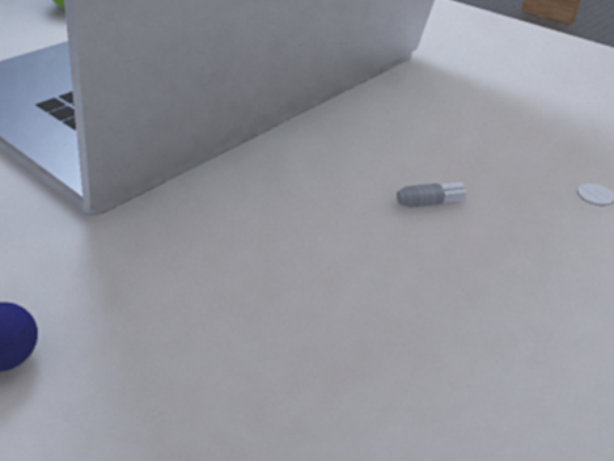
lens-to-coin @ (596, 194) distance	40.8 cm
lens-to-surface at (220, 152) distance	43.6 cm
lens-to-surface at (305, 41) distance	42.9 cm
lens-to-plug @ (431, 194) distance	39.0 cm
